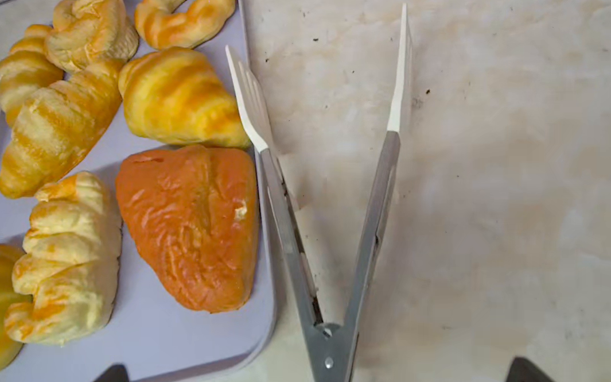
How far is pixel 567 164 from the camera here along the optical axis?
236 millimetres

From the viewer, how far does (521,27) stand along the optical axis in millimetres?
282

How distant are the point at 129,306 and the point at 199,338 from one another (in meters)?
0.064

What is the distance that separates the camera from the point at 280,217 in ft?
0.778

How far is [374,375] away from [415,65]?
20.7 cm

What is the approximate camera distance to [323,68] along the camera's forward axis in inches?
12.59

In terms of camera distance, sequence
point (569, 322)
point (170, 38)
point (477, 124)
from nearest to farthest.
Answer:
1. point (569, 322)
2. point (477, 124)
3. point (170, 38)

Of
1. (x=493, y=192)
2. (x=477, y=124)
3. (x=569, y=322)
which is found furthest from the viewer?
(x=477, y=124)

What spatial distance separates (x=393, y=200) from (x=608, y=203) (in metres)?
0.124

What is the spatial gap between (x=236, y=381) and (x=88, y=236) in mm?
141

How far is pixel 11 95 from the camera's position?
0.368 meters

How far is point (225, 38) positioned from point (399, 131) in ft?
0.676

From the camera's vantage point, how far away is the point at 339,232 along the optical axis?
26.4 centimetres

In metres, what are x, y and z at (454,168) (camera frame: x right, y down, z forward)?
(0.100, -0.015, 0.256)

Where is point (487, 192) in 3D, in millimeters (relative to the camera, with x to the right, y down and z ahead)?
(117, 0, 244)

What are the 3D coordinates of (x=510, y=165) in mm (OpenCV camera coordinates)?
(133, -16, 246)

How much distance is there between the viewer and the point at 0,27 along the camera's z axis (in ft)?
1.604

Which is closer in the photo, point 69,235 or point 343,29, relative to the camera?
point 69,235

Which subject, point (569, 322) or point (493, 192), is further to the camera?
point (493, 192)

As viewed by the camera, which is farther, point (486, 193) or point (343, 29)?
point (343, 29)

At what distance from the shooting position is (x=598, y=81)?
25.1 cm

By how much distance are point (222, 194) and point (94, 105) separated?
16.4cm

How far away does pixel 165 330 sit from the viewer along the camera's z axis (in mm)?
271
